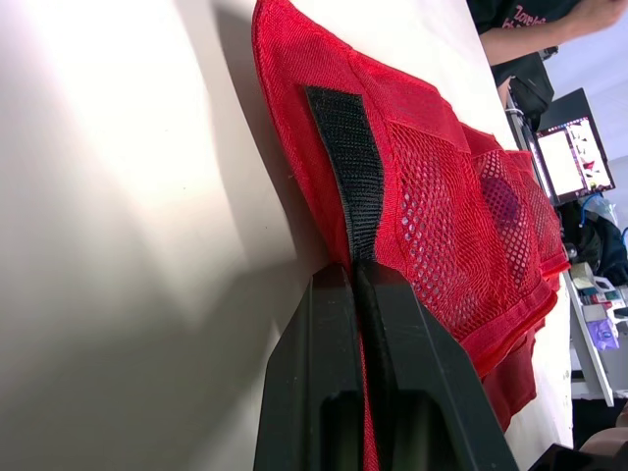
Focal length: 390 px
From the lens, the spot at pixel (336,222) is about 9.5 centimeters away.
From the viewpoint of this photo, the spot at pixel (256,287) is 9.6 centimeters away.
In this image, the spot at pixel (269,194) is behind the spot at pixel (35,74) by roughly 3.6 centimeters.
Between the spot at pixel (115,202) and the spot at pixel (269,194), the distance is 4.2 centimeters.
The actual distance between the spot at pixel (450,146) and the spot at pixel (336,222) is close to 10.4 centimeters.
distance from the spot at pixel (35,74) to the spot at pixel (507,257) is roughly 18.1 centimeters
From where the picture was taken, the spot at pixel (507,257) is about 17.7 centimeters away.
